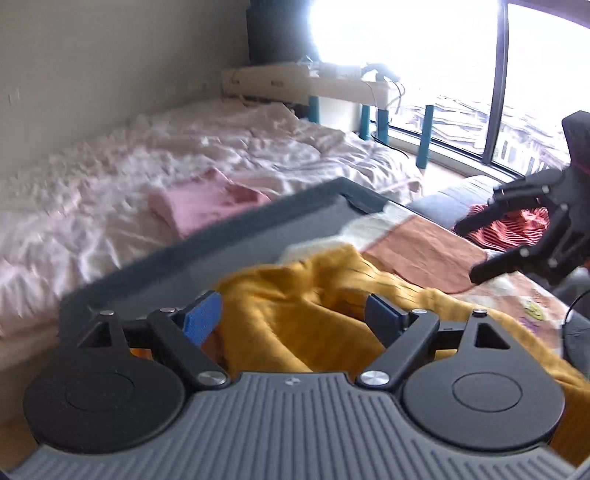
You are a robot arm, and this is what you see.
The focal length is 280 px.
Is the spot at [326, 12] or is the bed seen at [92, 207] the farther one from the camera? the spot at [326, 12]
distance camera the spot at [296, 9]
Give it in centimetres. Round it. 128 cm
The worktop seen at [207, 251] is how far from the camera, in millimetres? 341 mm
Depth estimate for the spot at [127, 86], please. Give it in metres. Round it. 1.44 m
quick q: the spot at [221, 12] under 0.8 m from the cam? no
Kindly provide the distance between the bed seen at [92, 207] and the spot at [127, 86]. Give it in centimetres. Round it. 141 cm
